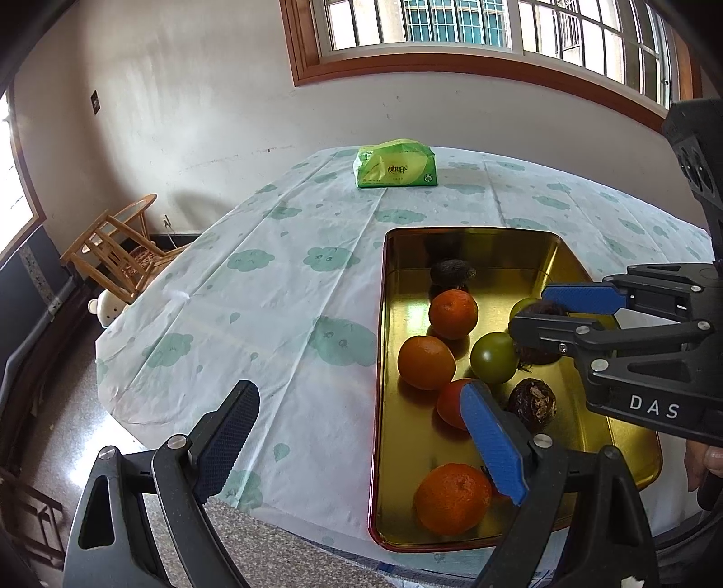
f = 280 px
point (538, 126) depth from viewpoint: 23.1 inches.
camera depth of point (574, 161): 23.6 inches.
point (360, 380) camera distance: 7.7 inches.
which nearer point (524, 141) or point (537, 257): Point (537, 257).
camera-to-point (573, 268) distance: 7.6 inches.
